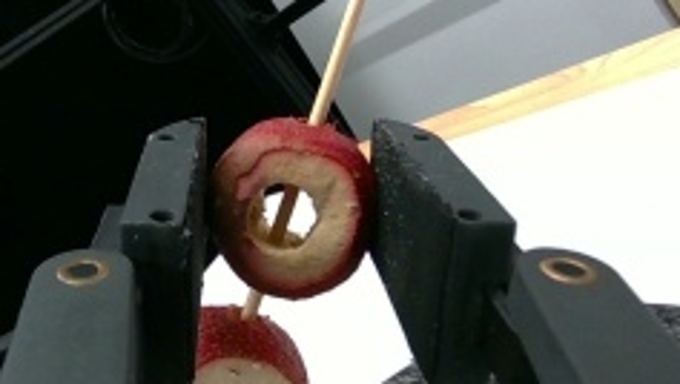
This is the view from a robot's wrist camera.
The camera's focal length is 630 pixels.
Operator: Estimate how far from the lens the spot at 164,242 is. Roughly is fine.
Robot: about 3 in
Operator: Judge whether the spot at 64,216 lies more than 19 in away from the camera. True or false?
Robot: true
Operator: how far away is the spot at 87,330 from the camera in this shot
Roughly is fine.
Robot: about 2 in
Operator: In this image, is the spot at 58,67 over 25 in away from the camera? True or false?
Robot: true
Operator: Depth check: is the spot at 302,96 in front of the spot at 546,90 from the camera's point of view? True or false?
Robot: false
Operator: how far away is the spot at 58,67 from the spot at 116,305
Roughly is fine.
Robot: about 52 in
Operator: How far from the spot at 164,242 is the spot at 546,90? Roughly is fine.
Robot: about 17 in
